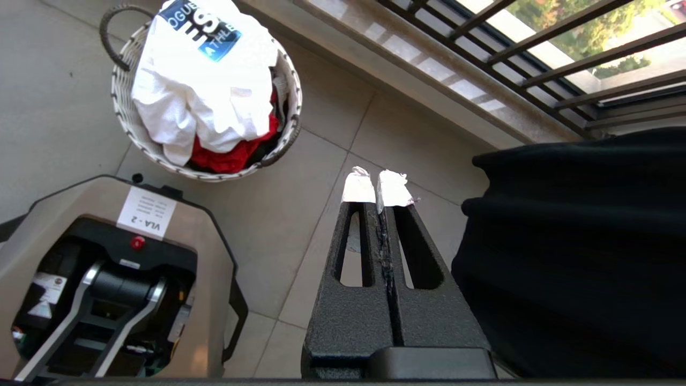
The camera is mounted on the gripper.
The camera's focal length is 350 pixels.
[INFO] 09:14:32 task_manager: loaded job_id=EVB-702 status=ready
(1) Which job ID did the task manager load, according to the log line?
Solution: Job ID EVB-702
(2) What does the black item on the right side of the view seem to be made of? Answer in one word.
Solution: Fabric
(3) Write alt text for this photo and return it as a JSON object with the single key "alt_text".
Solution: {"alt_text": "A robot gripper with white-tipped fingers above a tiled floor, with a round basket of clothes at upper left and black fabric at right."}
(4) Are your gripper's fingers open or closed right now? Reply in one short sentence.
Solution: Your gripper's fingers are closed, or very nearly so.
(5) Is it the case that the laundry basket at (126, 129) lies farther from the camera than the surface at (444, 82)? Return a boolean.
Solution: False
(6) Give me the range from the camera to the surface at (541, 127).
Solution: 40.3 inches.
